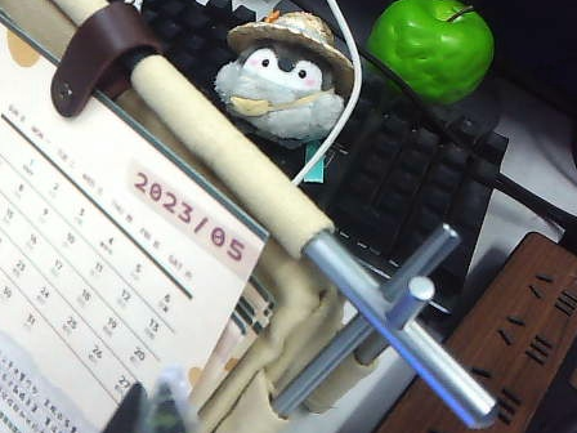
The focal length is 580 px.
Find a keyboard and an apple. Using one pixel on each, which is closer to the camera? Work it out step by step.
Keyboard: pixel (397, 182), depth ≈ 32.7 cm
Apple: pixel (434, 40), depth ≈ 38.1 cm
Compare the depths: 32.7 < 38.1
Closer: keyboard
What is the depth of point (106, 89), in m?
0.174
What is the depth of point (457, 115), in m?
0.377
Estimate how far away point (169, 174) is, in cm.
15.9
